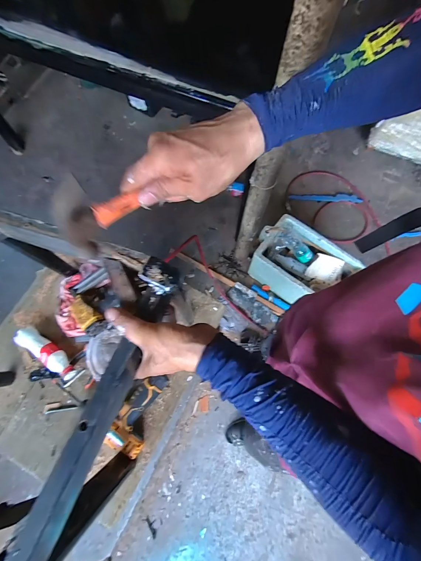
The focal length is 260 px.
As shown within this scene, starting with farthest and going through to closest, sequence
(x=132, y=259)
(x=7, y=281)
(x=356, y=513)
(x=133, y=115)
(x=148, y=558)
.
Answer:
(x=133, y=115)
(x=7, y=281)
(x=148, y=558)
(x=132, y=259)
(x=356, y=513)

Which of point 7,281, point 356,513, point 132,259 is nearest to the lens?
point 356,513

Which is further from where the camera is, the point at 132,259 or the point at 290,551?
the point at 290,551

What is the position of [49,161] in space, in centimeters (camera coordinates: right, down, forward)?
(-93.7, -69.2, 149.6)

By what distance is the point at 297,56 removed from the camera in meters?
0.45

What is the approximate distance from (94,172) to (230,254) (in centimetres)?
96.5

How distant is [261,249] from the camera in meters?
1.06

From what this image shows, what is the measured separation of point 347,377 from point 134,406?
532 millimetres

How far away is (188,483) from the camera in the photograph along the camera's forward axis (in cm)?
113.0

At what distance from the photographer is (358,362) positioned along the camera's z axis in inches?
10.40

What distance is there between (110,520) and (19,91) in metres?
2.22

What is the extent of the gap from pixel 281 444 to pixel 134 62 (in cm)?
94.1

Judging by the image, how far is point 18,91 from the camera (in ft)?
5.25

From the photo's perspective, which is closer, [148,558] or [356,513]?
[356,513]

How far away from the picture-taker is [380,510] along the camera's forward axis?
0.696ft

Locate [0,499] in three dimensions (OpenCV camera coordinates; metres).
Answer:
(-0.818, 0.851, 0.998)

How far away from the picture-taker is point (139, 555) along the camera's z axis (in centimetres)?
107.2

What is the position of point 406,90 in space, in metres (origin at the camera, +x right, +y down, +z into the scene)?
(0.200, -0.194, 0.262)

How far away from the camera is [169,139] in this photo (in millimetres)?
240

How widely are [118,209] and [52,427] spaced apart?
66.5 centimetres

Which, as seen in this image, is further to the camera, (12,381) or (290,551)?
(290,551)

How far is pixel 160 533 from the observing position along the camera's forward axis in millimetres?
1083

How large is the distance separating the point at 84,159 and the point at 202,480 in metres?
1.77
